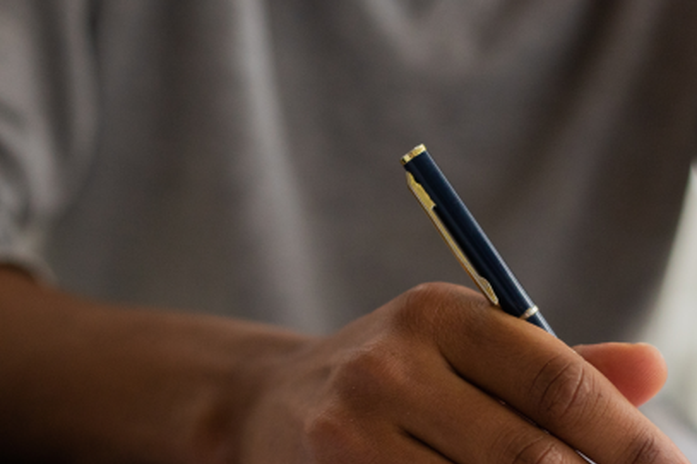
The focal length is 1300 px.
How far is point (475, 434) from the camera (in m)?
0.329
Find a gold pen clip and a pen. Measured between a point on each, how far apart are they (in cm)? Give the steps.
Gold pen clip: at (451, 240), depth ≈ 33.1 cm
Pen: at (507, 295), depth ≈ 33.5 cm
Gap across the image ≈ 2.0 cm
Depth gap = 33.5 − 33.1 = 0.4 cm
Total distance = √(gap across the image² + depth gap²) = √(2.0² + 0.4²) = 2.0 cm
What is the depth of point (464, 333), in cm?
33.5
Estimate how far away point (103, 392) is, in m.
0.438
